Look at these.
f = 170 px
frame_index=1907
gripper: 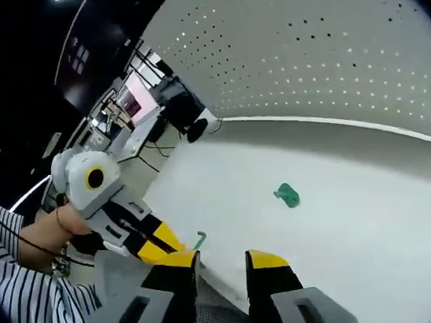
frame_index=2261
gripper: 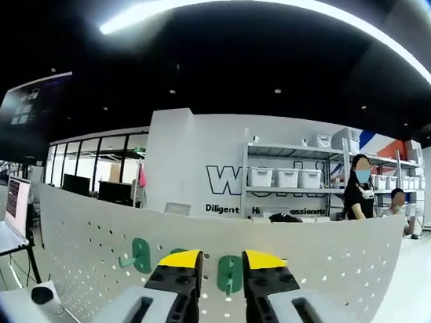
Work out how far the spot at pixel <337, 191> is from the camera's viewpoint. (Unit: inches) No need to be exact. approx. 75 inches
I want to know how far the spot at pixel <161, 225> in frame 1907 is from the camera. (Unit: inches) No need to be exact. approx. 7 inches
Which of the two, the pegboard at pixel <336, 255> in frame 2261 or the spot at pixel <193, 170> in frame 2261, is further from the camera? the spot at pixel <193, 170> in frame 2261
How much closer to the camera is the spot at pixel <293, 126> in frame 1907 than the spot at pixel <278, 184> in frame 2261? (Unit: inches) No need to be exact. 67 inches
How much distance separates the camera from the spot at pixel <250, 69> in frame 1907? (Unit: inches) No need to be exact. approx. 11 inches
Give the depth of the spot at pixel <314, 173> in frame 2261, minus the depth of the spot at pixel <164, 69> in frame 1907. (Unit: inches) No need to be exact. -23 inches
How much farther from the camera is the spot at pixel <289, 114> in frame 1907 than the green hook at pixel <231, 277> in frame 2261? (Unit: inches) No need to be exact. 8 inches
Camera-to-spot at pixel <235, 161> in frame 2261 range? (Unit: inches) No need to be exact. approx. 107 inches
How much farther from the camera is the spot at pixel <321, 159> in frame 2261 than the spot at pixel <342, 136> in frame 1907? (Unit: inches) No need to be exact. 85 inches
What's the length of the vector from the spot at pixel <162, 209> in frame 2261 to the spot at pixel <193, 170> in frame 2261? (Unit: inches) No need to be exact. approx. 32 inches
